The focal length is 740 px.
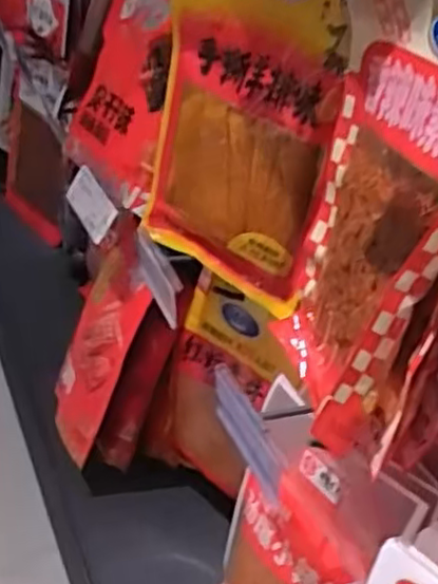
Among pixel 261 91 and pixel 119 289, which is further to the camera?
pixel 119 289

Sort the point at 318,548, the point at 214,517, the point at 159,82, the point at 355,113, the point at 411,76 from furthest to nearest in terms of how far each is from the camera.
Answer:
1. the point at 214,517
2. the point at 159,82
3. the point at 318,548
4. the point at 355,113
5. the point at 411,76

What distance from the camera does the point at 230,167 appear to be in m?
0.591

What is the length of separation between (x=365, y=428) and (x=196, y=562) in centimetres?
35.6

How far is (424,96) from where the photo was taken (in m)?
0.410

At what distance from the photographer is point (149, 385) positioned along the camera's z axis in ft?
2.603

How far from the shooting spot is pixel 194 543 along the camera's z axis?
0.751m

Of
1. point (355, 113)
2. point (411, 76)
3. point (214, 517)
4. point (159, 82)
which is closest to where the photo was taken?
point (411, 76)

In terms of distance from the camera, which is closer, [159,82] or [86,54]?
[159,82]

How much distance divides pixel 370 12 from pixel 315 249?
15.0 centimetres

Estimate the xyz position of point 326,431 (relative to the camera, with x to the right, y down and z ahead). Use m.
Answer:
(0.067, 0.086, 0.447)

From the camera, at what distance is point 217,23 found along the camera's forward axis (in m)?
0.579

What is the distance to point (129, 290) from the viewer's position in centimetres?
79.1

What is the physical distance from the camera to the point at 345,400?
428 mm

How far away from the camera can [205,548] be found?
0.744m

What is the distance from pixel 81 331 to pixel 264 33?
0.413m

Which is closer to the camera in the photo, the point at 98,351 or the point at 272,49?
the point at 272,49

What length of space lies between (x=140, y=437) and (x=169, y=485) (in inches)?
2.49

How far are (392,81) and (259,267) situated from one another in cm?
20.4

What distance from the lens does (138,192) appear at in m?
0.707

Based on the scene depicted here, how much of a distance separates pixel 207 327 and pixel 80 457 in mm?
223

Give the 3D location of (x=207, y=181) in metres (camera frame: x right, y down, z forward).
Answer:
(-0.009, -0.087, 0.606)

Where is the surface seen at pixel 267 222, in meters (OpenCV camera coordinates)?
(0.039, -0.054, 0.589)
